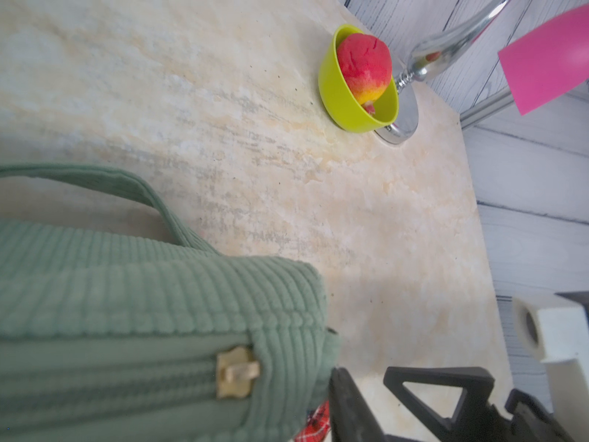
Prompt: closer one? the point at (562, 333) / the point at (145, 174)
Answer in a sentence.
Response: Of the point at (562, 333) and the point at (145, 174), nearest the camera position is the point at (562, 333).

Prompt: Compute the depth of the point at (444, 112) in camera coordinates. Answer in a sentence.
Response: Judging by eye, the point at (444, 112) is 582 millimeters from the camera.

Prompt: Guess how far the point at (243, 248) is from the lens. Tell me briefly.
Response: The point at (243, 248) is at a depth of 202 millimeters.

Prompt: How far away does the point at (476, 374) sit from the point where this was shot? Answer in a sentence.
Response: In this image, the depth of the point at (476, 374) is roughly 180 millimeters.

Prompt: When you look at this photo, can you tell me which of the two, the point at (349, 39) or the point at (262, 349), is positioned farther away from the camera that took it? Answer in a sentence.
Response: Of the point at (349, 39) and the point at (262, 349), the camera is farther from the point at (349, 39).

